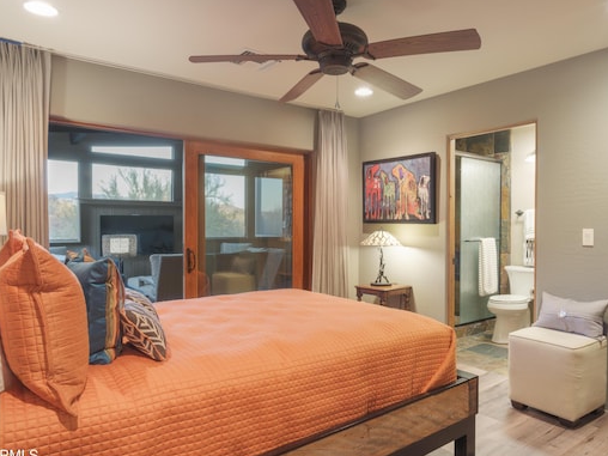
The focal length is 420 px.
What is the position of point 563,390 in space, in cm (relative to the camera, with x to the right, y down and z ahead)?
(167, 105, 259)

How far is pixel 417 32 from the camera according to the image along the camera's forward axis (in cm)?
274

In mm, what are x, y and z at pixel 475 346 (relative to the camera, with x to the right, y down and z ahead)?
(1880, 1295, 4464)

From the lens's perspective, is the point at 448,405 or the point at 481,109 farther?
the point at 481,109

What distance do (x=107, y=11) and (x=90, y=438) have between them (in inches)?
93.5

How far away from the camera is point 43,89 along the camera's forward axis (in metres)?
3.27

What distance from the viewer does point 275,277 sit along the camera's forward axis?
15.2 feet

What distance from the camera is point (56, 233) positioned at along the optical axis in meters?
6.52

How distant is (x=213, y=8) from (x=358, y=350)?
83.0 inches

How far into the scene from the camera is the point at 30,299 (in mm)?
1330

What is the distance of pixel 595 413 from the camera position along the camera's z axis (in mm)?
2769

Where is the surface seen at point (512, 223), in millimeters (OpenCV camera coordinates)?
(2654, -61, 5134)

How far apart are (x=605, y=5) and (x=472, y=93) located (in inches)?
58.9

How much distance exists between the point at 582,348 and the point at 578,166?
1330 mm

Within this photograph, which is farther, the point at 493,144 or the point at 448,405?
the point at 493,144

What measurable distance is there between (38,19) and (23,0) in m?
0.25

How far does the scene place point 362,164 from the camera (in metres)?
5.03

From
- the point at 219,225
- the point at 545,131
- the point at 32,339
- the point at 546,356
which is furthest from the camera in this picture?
the point at 219,225

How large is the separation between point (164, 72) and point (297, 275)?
95.1 inches

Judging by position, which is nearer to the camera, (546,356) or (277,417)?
(277,417)

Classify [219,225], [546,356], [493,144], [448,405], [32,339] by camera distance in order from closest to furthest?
[32,339], [448,405], [546,356], [219,225], [493,144]

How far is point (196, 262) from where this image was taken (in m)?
4.05

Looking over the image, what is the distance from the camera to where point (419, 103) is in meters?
4.29
